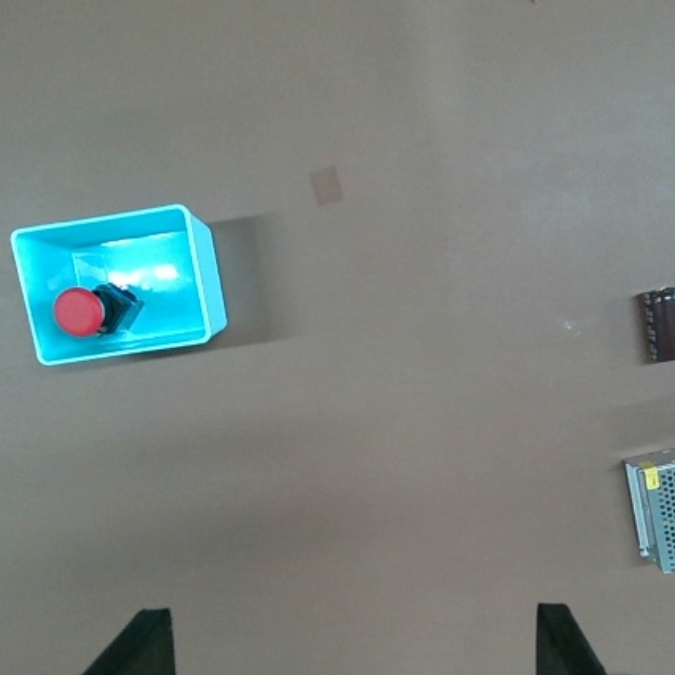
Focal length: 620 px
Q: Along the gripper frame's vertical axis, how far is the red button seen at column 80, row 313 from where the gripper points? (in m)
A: up 0.092m
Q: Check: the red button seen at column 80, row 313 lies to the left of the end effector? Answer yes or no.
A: yes
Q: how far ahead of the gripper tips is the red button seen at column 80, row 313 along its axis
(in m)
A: 0.323m
